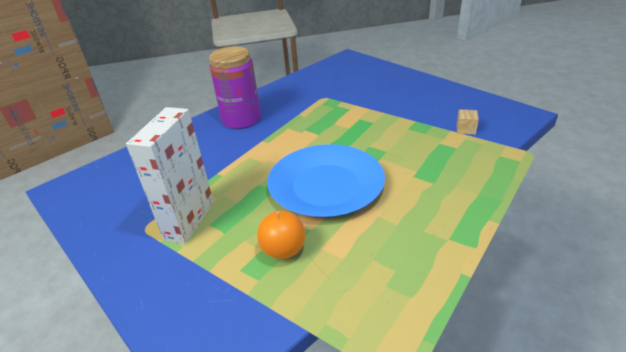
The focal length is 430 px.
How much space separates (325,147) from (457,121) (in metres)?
0.260

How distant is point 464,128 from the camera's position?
2.665 feet

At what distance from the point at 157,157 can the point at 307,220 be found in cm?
23.7

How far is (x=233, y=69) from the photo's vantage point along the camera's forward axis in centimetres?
81.1

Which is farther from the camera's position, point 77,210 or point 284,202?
point 77,210

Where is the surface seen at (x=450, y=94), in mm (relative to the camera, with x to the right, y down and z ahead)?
(299, -177, 947)

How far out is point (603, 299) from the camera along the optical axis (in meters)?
1.395

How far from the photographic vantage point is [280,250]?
567mm

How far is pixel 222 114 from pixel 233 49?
12.8cm

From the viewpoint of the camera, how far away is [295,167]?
753mm

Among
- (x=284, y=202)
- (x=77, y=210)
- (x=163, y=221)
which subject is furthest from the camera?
(x=77, y=210)

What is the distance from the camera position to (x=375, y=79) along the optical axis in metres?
1.029

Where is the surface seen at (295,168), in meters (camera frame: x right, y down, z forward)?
(-0.030, -0.013, 0.752)

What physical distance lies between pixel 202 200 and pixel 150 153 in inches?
5.95

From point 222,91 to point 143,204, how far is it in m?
0.264

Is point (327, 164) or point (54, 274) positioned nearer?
point (327, 164)

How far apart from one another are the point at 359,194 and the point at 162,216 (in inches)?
11.67

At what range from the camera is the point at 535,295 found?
4.665 feet

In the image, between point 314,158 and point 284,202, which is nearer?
point 284,202

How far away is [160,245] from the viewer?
0.639 m

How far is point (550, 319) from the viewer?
135.0cm

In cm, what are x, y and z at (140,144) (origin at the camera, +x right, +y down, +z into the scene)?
(-21.2, -3.9, 53.6)

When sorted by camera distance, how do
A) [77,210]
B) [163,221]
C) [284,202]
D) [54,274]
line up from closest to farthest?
[163,221]
[284,202]
[77,210]
[54,274]
